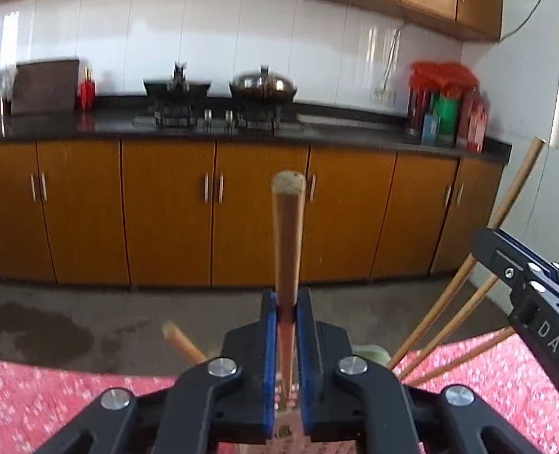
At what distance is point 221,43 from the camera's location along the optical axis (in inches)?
63.40

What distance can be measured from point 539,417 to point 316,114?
70.62 inches

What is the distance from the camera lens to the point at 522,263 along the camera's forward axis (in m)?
0.14

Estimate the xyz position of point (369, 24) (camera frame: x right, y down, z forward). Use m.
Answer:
(0.519, -1.173, 1.713)

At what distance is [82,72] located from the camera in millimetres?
1496

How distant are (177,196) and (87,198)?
383mm

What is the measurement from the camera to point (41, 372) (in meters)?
0.34

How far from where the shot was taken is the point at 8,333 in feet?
3.51

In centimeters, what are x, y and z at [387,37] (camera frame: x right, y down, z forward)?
(64.0, -112.2, 176.8)

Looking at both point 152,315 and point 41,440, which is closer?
point 41,440

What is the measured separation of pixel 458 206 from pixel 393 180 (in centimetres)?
46.3

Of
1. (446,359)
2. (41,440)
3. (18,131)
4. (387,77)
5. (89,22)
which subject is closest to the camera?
(41,440)

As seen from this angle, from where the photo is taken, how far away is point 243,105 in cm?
148.9

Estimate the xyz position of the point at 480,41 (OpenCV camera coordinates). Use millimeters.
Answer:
(1264, -1158, 1673)

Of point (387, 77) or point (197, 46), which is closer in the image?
point (197, 46)

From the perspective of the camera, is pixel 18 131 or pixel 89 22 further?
pixel 89 22

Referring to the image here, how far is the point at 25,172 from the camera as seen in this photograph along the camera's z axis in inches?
44.58

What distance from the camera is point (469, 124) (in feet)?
5.45

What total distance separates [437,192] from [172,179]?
4.061 feet

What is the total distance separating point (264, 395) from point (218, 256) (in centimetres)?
144.6

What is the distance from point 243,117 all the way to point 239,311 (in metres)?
0.85

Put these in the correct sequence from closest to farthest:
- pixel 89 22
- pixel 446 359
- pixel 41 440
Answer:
1. pixel 41 440
2. pixel 446 359
3. pixel 89 22

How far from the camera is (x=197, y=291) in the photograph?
1.59m
